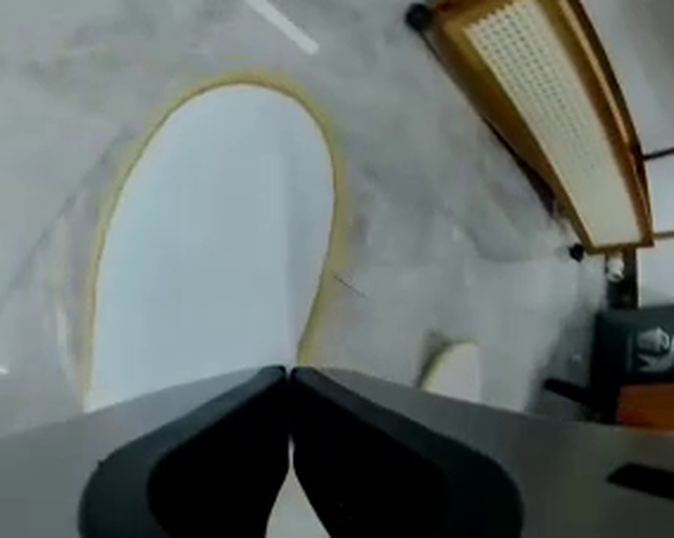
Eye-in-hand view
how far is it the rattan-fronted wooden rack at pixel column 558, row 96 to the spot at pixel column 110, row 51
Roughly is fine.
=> approximately 58 centimeters
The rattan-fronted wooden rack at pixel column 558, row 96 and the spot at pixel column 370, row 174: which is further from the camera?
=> the rattan-fronted wooden rack at pixel column 558, row 96
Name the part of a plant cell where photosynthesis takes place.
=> The chloroplast
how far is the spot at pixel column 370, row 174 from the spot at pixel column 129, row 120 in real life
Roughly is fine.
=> approximately 25 centimeters
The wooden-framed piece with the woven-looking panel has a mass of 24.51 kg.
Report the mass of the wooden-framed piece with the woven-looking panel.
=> Its mass is 24.51 kg.
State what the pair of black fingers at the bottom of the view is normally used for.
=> They are normally used for gripping and picking up objects.
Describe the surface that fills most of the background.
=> It is a grey, slightly mottled surface that looks like a smooth floor.
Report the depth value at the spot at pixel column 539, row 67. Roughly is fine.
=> approximately 44 centimeters
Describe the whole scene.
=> A black two-fingered gripper points over a grey surface, with a large white rounded shape edged in yellow ahead of it and a smaller pale one nearby. At the upper right is a wooden-framed piece with a pale woven-looking panel, and a dark object with a light marking sits at the right edge.
